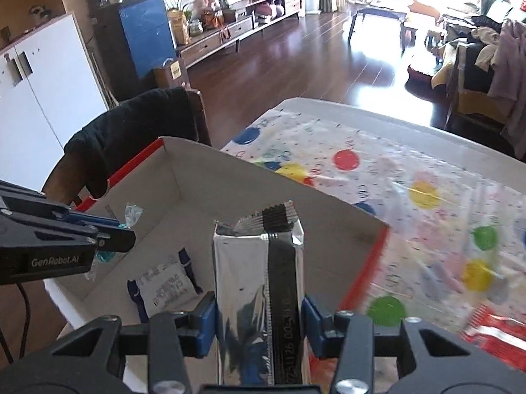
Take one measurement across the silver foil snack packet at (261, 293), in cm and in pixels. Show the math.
Real span ≈ 3.4 cm
Endpoints: (216, 295), (304, 292)
Apparent span = √((304 - 216)² + (295 - 292)²) = 88 px
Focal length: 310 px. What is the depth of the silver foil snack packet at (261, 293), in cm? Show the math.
Depth = focal length · real span / apparent span = 310 · 3.4 / 88 = 12.0 cm
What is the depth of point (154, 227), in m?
0.400
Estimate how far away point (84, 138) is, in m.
0.514
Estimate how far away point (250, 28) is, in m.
2.739
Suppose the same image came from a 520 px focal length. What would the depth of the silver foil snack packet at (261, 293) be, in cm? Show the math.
Depth = focal length · real span / apparent span = 520 · 3.4 / 88 = 20.1 cm
